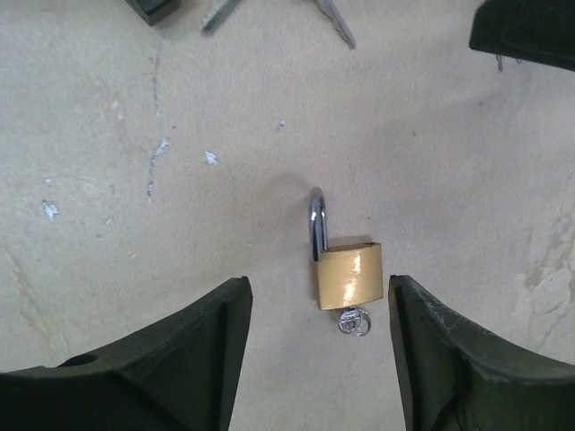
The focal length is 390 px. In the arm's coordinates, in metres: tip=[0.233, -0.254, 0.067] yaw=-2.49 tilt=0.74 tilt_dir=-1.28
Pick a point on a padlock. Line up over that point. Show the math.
Padlock: pixel (348, 264)
Going straight down, the gripper lands at: (292, 251)
Gap right in the image ≈ 0.027 m
Gap up in the image ≈ -0.006 m
Image right, in the arm's axes = (cos(yaw), sin(yaw)) = (cos(-2.49), sin(-2.49)) = (-0.795, -0.606)
Image up, in the arm's axes = (-sin(yaw), cos(yaw)) = (0.606, -0.795)
Move = gap right · image right + gap up · image up = 0.027 · (-0.795, -0.606) + (-0.006) · (0.606, -0.795) = (-0.025, -0.012) m
Target = tip + move = (0.233, -0.254) + (-0.025, -0.012) = (0.208, -0.266) m
Length of the move = √((-0.025)² + (-0.012)²) = 0.028 m
Lined up to begin with (within 0.02 m)? 0.028 ≥ 0.02, so no
